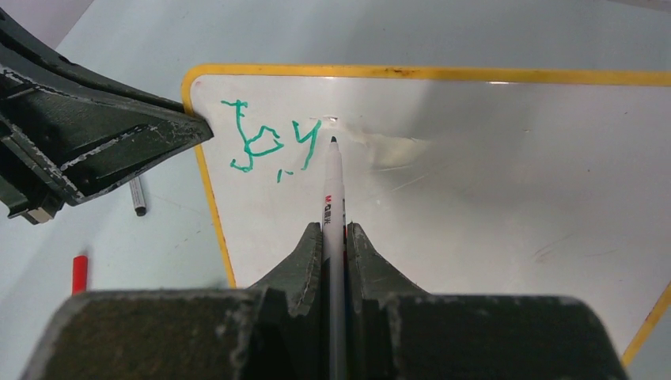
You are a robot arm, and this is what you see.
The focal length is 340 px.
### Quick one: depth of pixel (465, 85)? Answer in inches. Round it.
7in

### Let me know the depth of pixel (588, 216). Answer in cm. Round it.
18cm

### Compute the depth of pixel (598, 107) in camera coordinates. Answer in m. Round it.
0.16m

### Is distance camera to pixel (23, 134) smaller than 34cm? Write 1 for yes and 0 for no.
1

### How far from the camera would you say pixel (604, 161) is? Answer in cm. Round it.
17cm

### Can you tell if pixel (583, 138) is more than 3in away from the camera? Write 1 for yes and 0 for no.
1

